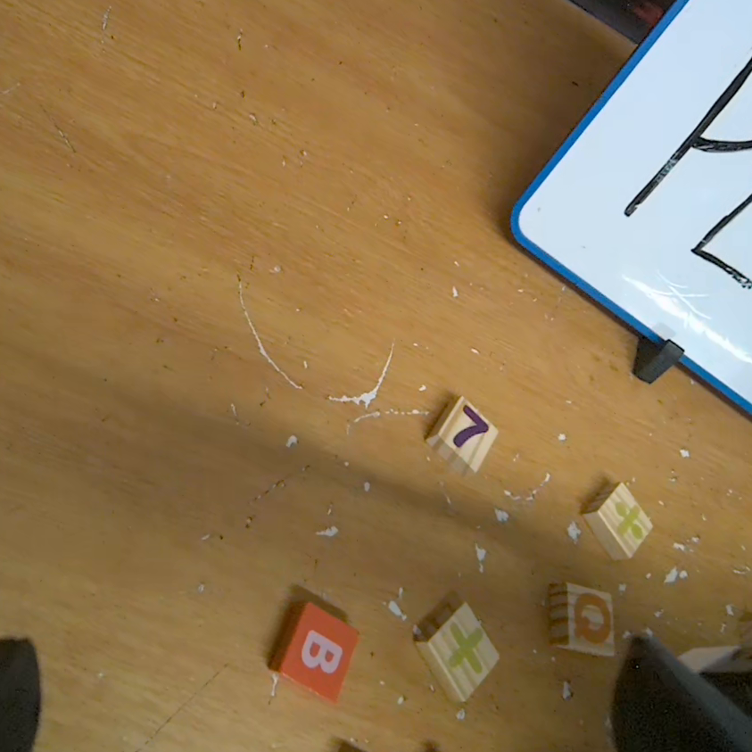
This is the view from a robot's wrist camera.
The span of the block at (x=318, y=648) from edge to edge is 33 mm.
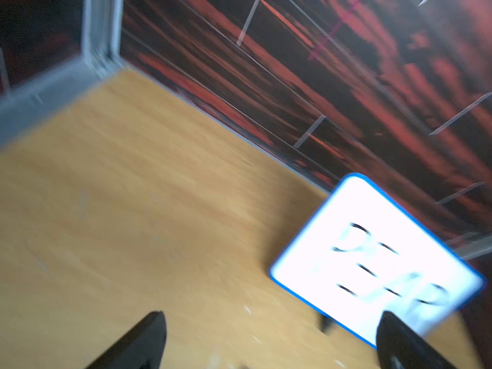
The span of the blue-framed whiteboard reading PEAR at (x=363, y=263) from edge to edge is 201 mm.
